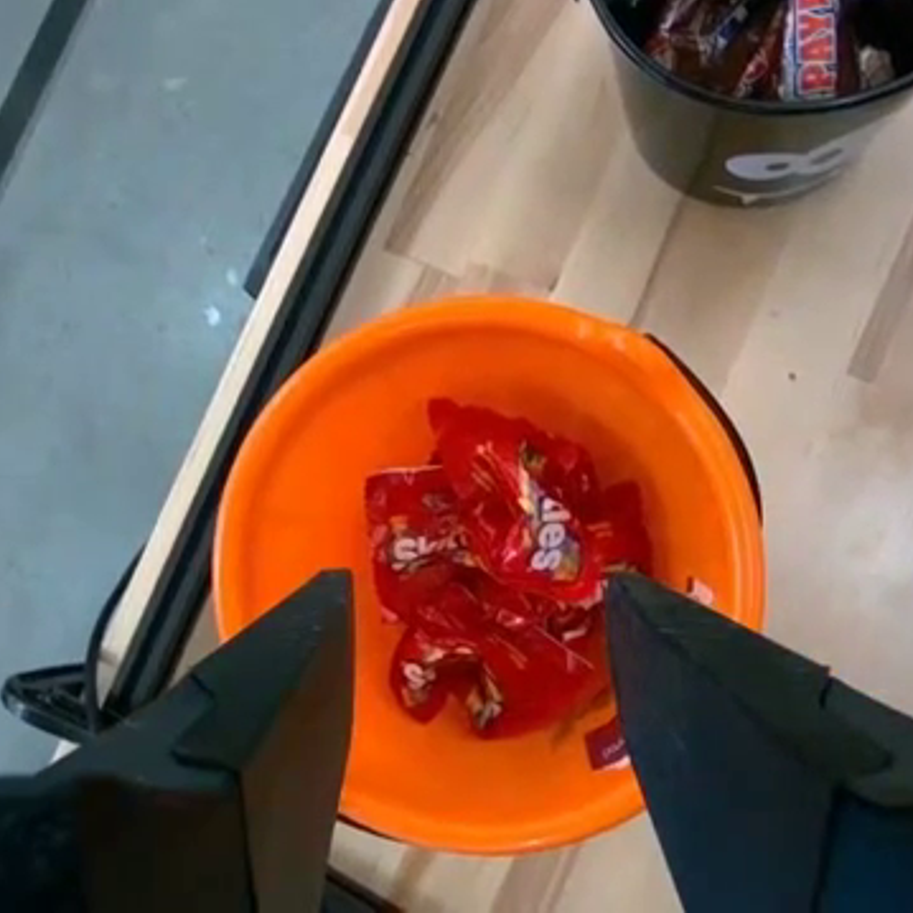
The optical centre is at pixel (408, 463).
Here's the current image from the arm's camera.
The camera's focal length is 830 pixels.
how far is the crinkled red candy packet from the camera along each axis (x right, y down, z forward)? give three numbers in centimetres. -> (3.3, 2.4, 30.1)
